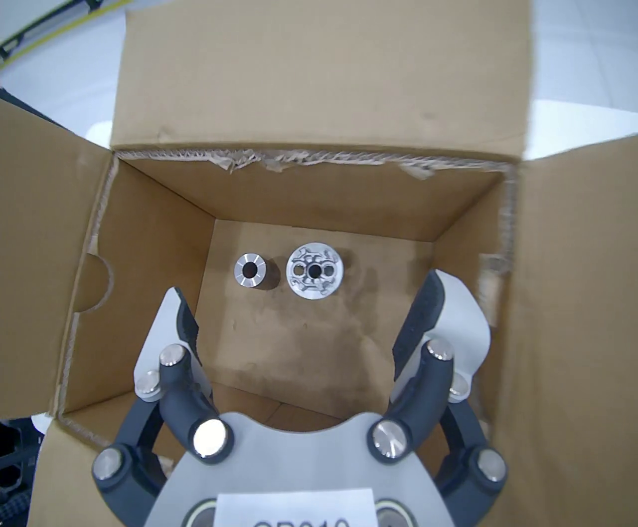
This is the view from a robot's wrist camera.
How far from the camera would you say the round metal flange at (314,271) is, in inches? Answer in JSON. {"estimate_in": 9.7}
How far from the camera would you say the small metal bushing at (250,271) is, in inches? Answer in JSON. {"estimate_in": 10.8}
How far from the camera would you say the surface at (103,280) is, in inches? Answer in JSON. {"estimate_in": 8.2}
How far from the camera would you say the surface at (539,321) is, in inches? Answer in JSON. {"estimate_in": 4.5}
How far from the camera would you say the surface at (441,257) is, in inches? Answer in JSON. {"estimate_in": 9.5}
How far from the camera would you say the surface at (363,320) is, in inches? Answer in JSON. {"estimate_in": 11.2}
